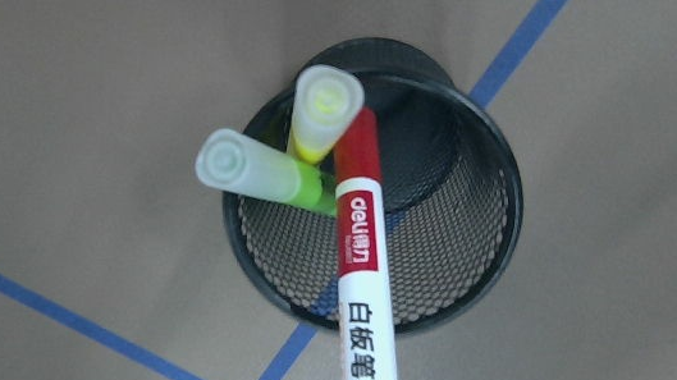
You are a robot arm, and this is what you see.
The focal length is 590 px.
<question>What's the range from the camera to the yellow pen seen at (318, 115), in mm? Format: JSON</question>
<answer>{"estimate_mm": 155}</answer>
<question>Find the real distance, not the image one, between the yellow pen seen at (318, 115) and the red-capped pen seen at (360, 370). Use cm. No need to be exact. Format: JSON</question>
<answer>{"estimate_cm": 7}</answer>
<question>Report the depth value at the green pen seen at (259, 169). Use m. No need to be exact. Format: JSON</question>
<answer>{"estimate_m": 0.16}</answer>
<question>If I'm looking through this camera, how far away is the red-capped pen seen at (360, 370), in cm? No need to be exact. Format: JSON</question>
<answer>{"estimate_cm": 15}</answer>
